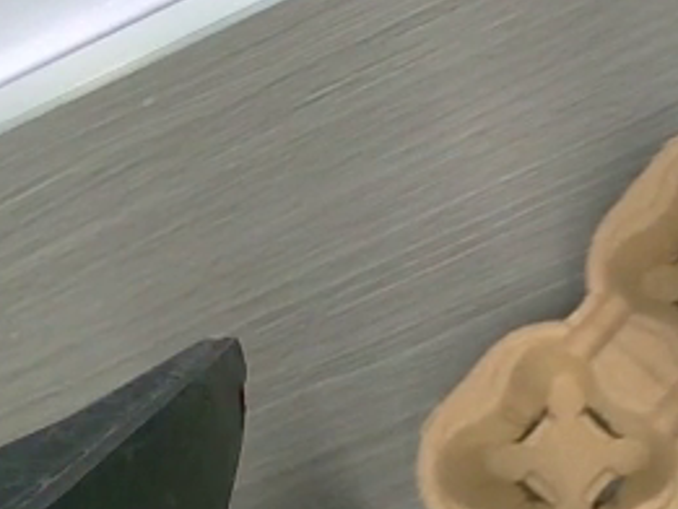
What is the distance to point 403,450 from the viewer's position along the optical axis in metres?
0.49

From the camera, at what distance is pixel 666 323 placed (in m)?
0.41

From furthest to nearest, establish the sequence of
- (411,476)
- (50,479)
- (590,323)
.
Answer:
1. (411,476)
2. (590,323)
3. (50,479)

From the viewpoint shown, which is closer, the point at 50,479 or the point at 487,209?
the point at 50,479

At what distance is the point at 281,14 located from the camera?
1.831 ft

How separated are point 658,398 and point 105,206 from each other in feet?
1.05

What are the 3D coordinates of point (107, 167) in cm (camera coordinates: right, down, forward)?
(-12.3, -4.7, 58.0)

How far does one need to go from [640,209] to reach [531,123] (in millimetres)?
99

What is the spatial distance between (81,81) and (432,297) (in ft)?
0.79

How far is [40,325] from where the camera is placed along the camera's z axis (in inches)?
22.76

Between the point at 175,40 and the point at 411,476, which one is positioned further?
the point at 175,40

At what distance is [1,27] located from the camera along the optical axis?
1.899 feet

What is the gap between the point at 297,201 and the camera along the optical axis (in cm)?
53.6

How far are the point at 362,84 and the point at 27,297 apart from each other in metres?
0.22

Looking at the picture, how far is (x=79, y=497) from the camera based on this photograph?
99mm

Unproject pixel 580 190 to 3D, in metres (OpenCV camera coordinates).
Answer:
(0.117, -0.031, 0.483)

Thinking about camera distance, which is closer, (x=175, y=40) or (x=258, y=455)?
(x=258, y=455)

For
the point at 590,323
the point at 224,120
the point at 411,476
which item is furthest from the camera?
the point at 224,120

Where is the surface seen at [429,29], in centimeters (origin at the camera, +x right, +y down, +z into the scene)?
(4.8, -11.6, 52.5)

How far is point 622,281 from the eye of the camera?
16.81 inches

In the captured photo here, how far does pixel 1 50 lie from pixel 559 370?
1.186 feet

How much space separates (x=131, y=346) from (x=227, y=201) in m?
0.09

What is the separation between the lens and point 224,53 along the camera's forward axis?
0.57m
